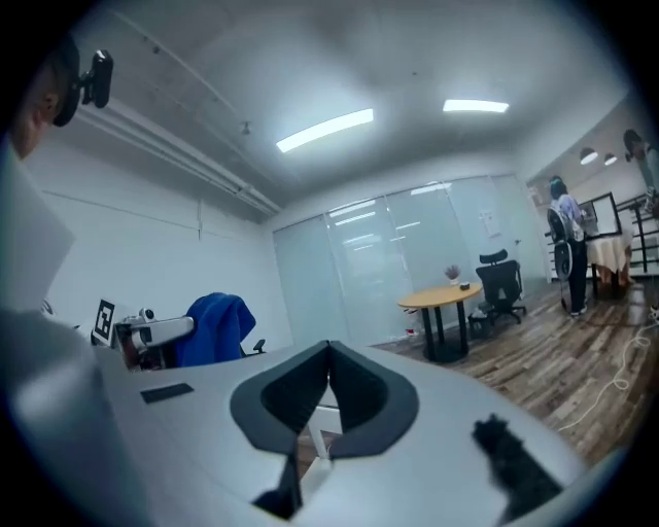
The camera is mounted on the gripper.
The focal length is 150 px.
pixel 446,301 compared to the blue cloth at 213,327, nearer: the blue cloth at 213,327
pixel 473,230 depth from viewpoint: 2.03 m
distance between pixel 473,230 and the blue cloth at 213,327: 3.20 m
